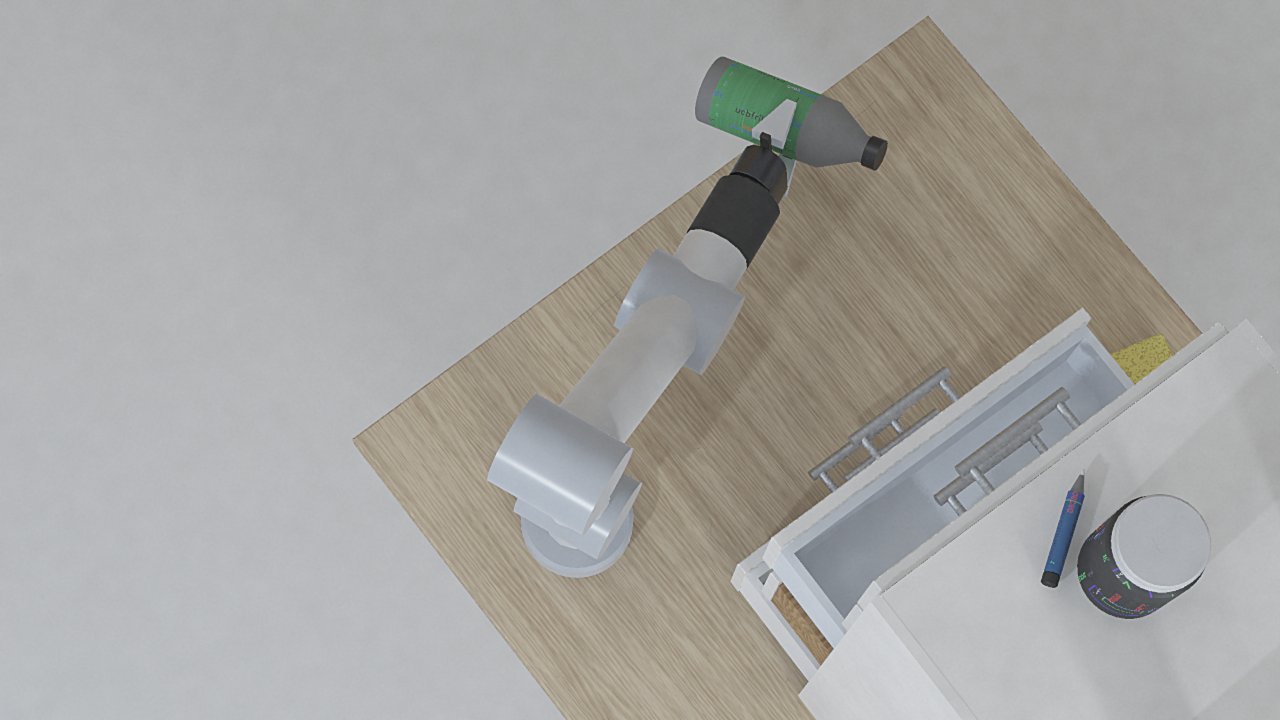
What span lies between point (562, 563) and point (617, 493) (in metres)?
0.143

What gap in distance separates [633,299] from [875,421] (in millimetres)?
240

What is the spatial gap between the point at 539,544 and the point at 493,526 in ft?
0.203

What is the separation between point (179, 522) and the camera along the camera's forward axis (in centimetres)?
308.7

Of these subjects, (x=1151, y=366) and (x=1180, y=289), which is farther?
(x=1180, y=289)

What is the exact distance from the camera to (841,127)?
2.212 metres

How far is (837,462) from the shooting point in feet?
7.515

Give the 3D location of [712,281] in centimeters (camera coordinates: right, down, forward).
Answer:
(6.5, -7.0, 214.5)

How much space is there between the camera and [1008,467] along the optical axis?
6.962 ft

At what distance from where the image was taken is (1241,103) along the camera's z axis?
328.4 centimetres

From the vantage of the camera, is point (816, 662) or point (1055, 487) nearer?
point (1055, 487)

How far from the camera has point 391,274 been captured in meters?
3.182

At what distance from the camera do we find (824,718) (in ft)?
7.363

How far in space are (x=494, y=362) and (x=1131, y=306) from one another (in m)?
0.638

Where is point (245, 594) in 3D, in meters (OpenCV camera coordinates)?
(-0.503, 0.299, 3.066)

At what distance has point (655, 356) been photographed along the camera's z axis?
2051 millimetres
